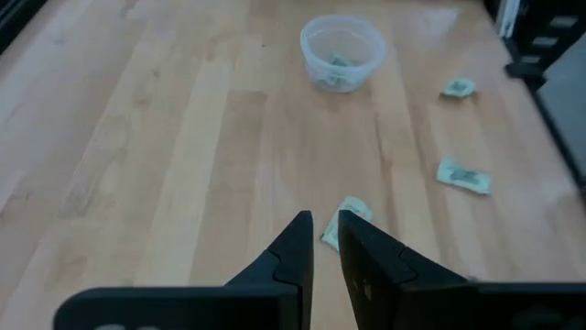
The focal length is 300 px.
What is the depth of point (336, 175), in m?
0.326
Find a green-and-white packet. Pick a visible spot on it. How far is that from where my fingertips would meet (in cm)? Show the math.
Where the fingertips would meet: pixel (322, 220), depth ≈ 11.0 cm
Green-and-white packet: pixel (454, 175), depth ≈ 33.6 cm
Ahead = object depth − fingertip depth = 33.6 − 11.0 = 22.6 cm
Right of the fingertips ≈ 17.1 cm
Down from the fingertips ≈ -1.1 cm
Total distance = √(ahead² + right² + down²) = √(22.6² + 17.1² + (-1.1)²) = 28.4 cm
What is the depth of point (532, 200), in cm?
32.7
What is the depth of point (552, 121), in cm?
39.1
